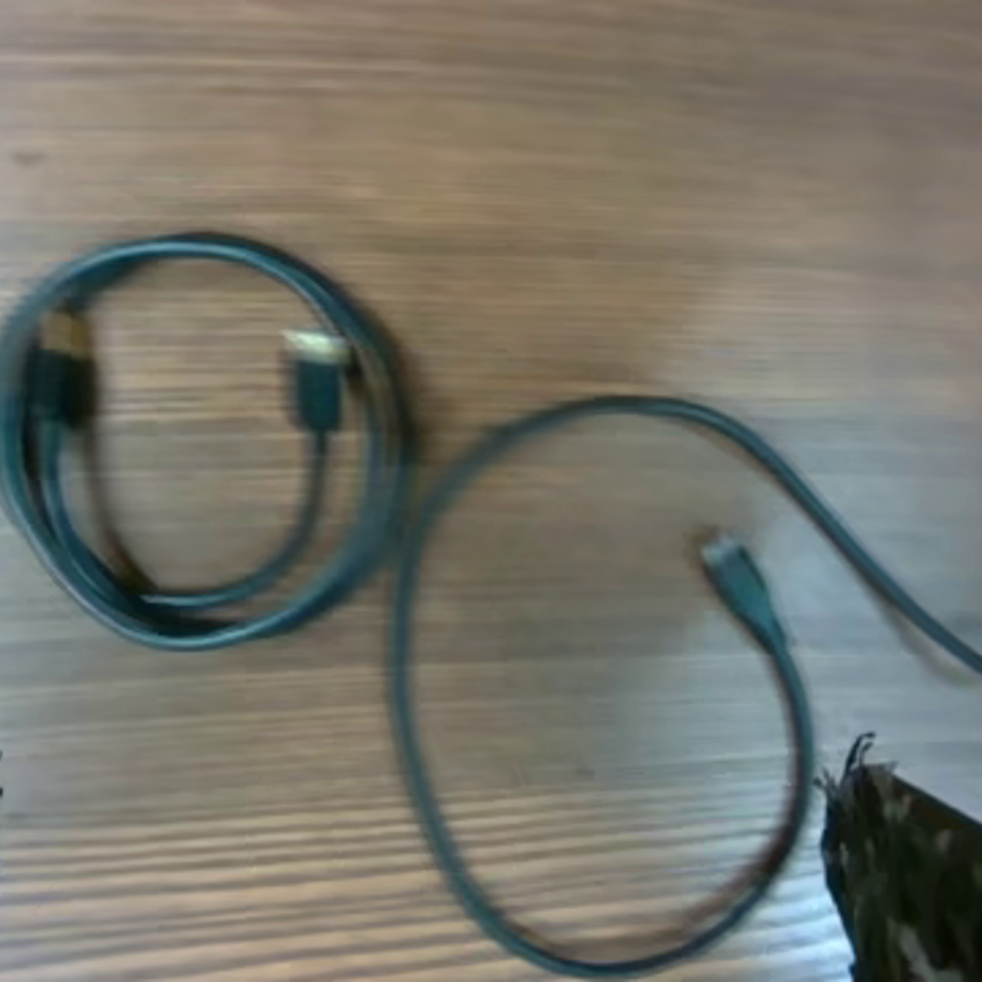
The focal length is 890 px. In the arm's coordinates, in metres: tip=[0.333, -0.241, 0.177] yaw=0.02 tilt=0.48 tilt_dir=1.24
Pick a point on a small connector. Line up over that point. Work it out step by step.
Small connector: at (320, 355)
Where the gripper would land: (311, 595)
Error right in the image ≈ 0.001 m
Error up in the image ≈ 0.075 m
Image right, in the arm's axes = (cos(yaw), sin(yaw)) = (cos(0.02), sin(0.02)) = (1.000, 0.020)
Image up, in the arm's axes = (-sin(yaw), cos(yaw)) = (-0.020, 1.000)
Move = error right × image right + error up × image up = 0.001 × (1.000, 0.020) + 0.075 × (-0.020, 1.000) = (-0.001, 0.075) m
Goal = tip + move = (0.333, -0.241) + (-0.001, 0.075) = (0.332, -0.166) m
Distance to move = √((-0.001)² + 0.075²) = 0.075 m
Lined up to begin with (within 0.02 m)? 0.075 ≥ 0.02, so no
